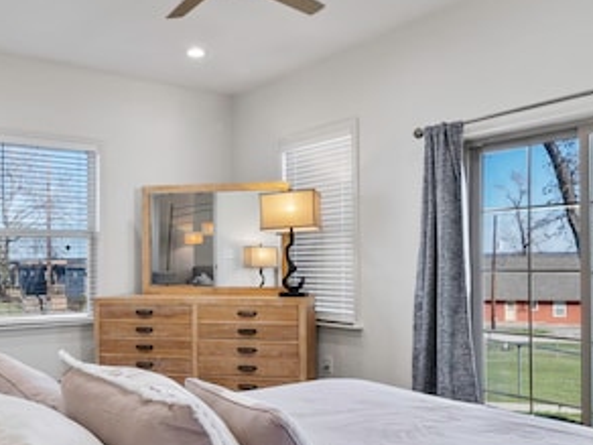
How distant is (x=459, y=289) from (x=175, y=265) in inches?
91.0

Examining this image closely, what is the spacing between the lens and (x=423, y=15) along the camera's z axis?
4.02m

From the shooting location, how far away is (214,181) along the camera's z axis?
18.0ft

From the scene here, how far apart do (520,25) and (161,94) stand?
114 inches

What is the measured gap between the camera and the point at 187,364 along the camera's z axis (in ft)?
14.3

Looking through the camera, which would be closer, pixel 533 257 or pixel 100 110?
pixel 533 257

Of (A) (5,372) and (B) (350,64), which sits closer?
(A) (5,372)

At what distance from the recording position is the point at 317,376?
15.1 feet

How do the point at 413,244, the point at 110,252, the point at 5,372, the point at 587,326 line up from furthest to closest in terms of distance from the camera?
1. the point at 110,252
2. the point at 413,244
3. the point at 587,326
4. the point at 5,372

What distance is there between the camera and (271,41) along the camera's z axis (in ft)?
14.3

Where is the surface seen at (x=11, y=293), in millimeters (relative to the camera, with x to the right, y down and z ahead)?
(-2134, 537, 4310)

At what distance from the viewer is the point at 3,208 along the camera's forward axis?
433 cm

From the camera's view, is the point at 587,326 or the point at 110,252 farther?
the point at 110,252

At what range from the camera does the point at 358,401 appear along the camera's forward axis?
87.6 inches

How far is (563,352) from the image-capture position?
3371 millimetres

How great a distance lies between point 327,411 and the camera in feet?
6.87

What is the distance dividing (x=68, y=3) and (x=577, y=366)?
355 centimetres

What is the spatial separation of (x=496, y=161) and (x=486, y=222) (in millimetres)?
370

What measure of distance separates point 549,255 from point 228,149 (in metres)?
3.05

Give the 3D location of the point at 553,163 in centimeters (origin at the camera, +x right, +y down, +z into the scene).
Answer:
(142, -30, 355)

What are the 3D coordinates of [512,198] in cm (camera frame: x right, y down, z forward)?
(126, -12, 373)

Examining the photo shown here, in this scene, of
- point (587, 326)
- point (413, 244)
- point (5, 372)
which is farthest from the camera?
point (413, 244)

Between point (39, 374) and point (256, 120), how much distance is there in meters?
4.14
